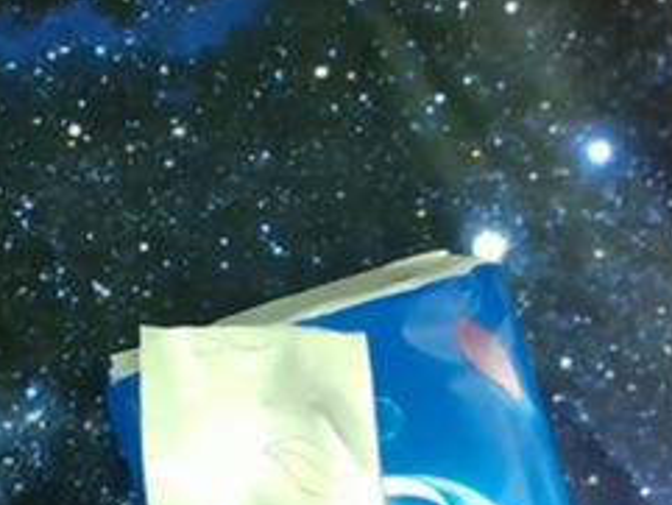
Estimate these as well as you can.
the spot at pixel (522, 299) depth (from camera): 342mm
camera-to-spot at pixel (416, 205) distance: 335mm
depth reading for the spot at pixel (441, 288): 294mm
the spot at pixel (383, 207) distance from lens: 333mm
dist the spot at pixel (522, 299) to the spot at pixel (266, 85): 88mm
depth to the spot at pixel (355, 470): 278mm
